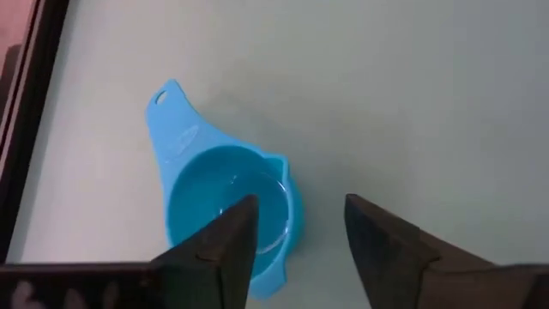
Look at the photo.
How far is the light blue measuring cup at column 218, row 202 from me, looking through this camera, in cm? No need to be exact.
Looks like 16cm.
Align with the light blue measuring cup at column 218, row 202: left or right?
Going by the photo, left.
